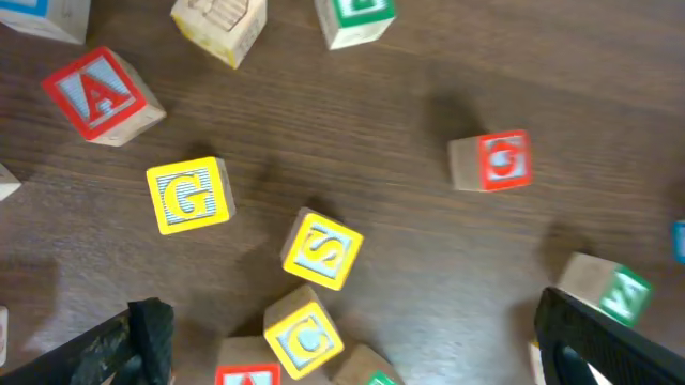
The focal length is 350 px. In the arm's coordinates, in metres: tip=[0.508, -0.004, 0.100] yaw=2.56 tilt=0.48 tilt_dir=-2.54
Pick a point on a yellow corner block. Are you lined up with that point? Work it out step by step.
Yellow corner block: at (324, 244)
Where the gripper would land: (310, 259)
Offset right in the picture ≈ 0.007 m
Offset up in the picture ≈ 0.008 m
Picture right, in the arm's axes = (cos(yaw), sin(yaw)) = (cos(2.56), sin(2.56)) = (-0.836, 0.549)
Picture up, in the arm's axes = (-sin(yaw), cos(yaw)) = (-0.549, -0.836)
Move = offset right × picture right + offset up × picture up = 0.007 × (-0.836, 0.549) + 0.008 × (-0.549, -0.836) = (-0.010, -0.003) m
New position = tip + move = (0.508, -0.004) + (-0.010, -0.003) = (0.498, -0.007) m
Length of the move = √((-0.010)² + (-0.003)²) = 0.010 m
Lined up (within 0.02 m)? 0.010 < 0.02, so yes
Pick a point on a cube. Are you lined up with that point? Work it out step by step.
Cube: at (188, 183)
Where the gripper would land: (310, 259)
Offset right in the picture ≈ -0.055 m
Offset up in the picture ≈ 0.037 m
Picture right, in the arm's axes = (cos(yaw), sin(yaw)) = (cos(2.56), sin(2.56)) = (-0.836, 0.549)
Picture up, in the arm's axes = (-sin(yaw), cos(yaw)) = (-0.549, -0.836)
Move = offset right × picture right + offset up × picture up = -0.055 × (-0.836, 0.549) + 0.037 × (-0.549, -0.836) = (0.026, -0.061) m
New position = tip + move = (0.508, -0.004) + (0.026, -0.061) = (0.534, -0.065) m
Length of the move = √(0.026² + (-0.061)²) = 0.066 m
Lined up (within 0.02 m)? 0.066 ≥ 0.02, so no
